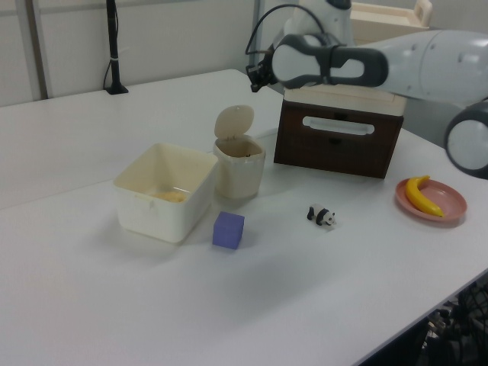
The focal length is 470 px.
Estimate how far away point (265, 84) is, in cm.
116.0
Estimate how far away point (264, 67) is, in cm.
107.9
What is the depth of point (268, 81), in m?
1.15
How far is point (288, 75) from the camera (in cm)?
87.1
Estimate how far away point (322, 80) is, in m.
0.82
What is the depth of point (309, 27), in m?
0.92
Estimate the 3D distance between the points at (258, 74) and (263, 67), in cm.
6.5
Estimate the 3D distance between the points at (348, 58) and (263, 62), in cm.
34.0
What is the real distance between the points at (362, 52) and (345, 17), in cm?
17.5
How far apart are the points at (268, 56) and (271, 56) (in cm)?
1.5
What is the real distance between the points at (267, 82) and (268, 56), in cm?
10.7
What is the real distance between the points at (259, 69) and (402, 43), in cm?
41.7
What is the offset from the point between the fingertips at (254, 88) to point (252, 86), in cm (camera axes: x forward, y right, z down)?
-1.5, -0.6, -0.3
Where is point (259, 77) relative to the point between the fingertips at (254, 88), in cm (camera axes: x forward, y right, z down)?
-4.5, 1.2, -1.9
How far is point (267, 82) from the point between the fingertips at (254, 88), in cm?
5.4
